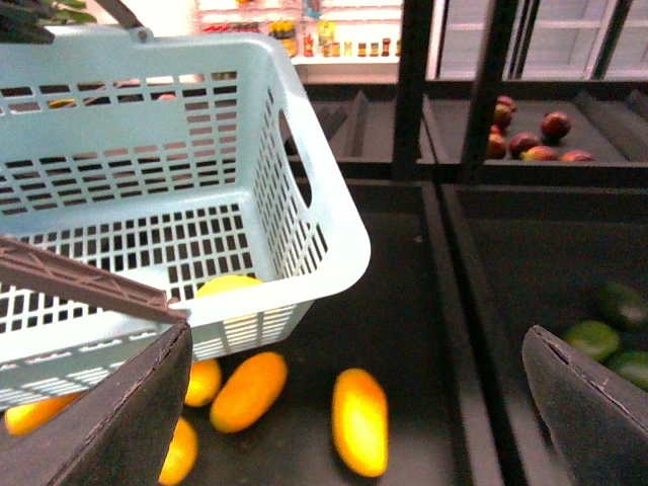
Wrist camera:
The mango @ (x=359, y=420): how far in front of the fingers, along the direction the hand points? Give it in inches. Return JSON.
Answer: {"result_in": 7.9}
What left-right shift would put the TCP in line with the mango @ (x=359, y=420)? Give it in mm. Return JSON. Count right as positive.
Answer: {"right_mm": 29}
